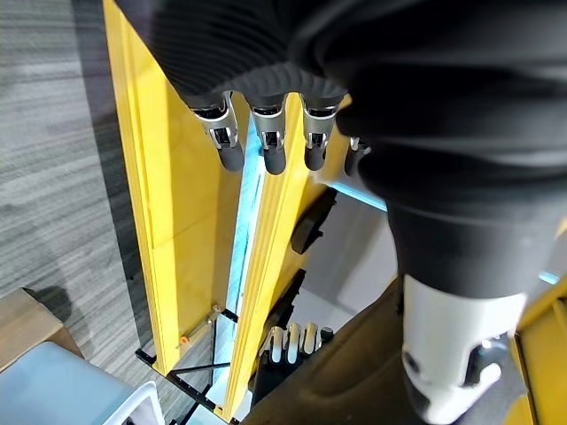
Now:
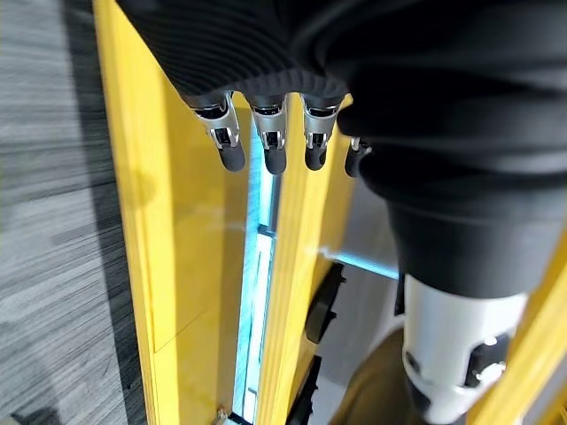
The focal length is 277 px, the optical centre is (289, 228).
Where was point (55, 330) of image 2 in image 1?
[59, 219]
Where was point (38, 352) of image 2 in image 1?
[43, 237]
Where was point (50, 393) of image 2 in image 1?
[58, 274]
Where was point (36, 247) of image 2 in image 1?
[33, 134]
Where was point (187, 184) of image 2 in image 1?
hidden
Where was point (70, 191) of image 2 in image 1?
[63, 78]
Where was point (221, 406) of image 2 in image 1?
[216, 303]
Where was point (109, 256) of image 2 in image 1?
[106, 154]
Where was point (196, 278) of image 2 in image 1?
[193, 187]
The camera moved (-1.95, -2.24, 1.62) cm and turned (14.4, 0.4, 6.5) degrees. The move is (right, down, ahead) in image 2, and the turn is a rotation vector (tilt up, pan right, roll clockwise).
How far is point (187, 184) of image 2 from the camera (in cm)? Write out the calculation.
Match in image 1: hidden, so can't triangulate
Depth by eye: about 59.7 cm
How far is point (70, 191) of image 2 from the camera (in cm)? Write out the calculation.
Match in image 1: (63, 78)
Lens distortion: small
Without the rotation = (63, 78) rotated by (-14.4, -0.4, -6.5) degrees = (68, 182)
Disparity in y = 182 - 191 = -9 px, too small to triangulate
Depth by eye: about 52.4 cm
